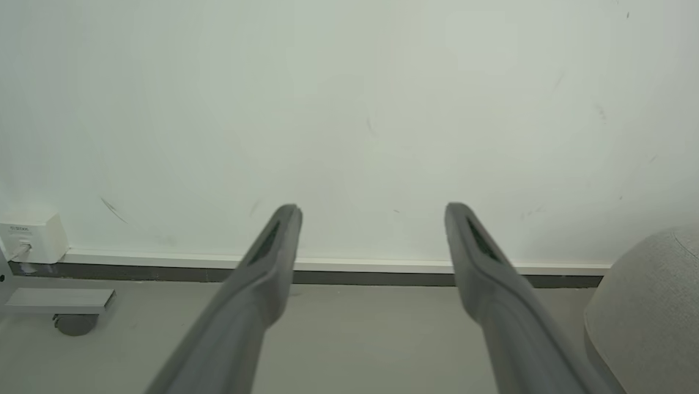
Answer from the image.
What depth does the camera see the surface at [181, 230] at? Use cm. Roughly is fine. About 68cm from the camera.
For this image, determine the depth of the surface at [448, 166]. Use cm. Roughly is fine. 64cm.
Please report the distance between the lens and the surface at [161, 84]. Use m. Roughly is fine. I'd say 0.53m.
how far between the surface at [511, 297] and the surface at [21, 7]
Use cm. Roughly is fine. I get 68cm.
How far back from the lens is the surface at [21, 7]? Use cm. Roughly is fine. Around 46cm.
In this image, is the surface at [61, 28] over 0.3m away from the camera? yes
